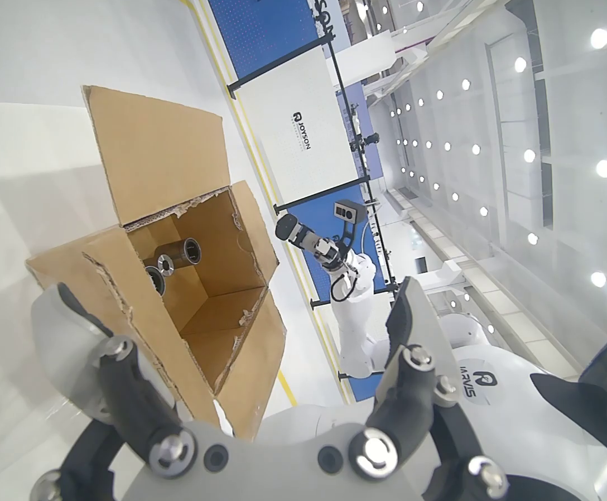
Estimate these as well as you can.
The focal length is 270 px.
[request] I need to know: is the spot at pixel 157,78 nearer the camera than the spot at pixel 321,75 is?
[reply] yep
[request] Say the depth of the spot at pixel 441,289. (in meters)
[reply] 6.64 m
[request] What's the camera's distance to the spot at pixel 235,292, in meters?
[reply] 0.58 m
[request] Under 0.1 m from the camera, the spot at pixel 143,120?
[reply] nope
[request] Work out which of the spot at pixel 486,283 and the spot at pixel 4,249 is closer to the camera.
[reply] the spot at pixel 4,249
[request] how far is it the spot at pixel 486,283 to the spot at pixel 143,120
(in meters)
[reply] 7.29 m
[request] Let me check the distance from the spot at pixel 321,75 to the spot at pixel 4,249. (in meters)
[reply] 3.05 m
